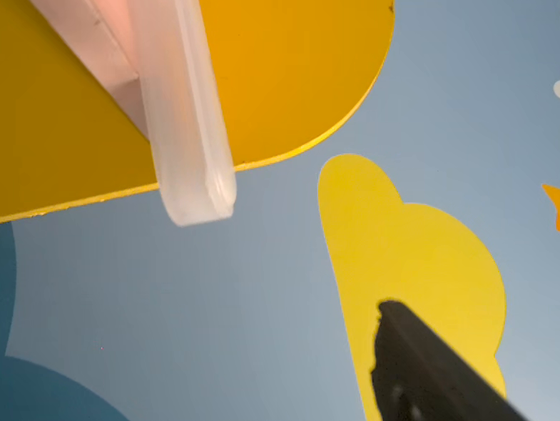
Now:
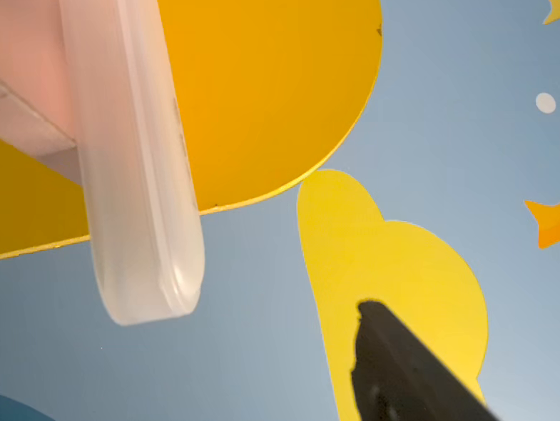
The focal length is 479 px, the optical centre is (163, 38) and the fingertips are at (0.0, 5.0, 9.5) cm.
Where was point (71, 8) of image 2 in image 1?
out of view
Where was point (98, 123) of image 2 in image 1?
[154, 64]
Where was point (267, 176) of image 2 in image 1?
[290, 137]
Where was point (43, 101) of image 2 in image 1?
[120, 34]
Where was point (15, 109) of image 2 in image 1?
[102, 36]
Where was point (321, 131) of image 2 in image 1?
[339, 96]
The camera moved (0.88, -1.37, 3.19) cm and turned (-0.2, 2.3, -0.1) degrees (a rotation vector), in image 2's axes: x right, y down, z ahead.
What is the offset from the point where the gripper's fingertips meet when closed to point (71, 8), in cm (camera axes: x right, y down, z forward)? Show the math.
In image 1: out of view, so can't triangulate
Estimated depth ≈ 12.5 cm
Right of the camera = (x - centre x) × depth / focal length = (71 - 163) × 12.5 / 479 = -2.4 cm
Down from the camera = (y - centre y) × depth / focal length = (8 - 38) × 12.5 / 479 = -0.8 cm
Offset = (right, down, depth) - fingertips = (-2.4, -0.8, 12.5) - (0.0, 5.0, 9.5) = (-2.4, -5.8, 3.0) cm
Would the fingertips close on that exact spot? no
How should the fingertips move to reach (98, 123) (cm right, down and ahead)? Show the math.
In image 1: (154, 64)
Lens distortion: small, but non-square pixels can throw off triangulation
Estimated depth ≈ 12.3 cm
Right of the camera ≈ -1.7 cm
Down from the camera ≈ 2.0 cm
Offset = (right, down, depth) - fingertips = (-1.7, 2.0, 12.3) - (0.0, 5.0, 9.5) = (-1.7, -3.0, 2.8) cm
Would the fingertips close on that exact spot? no
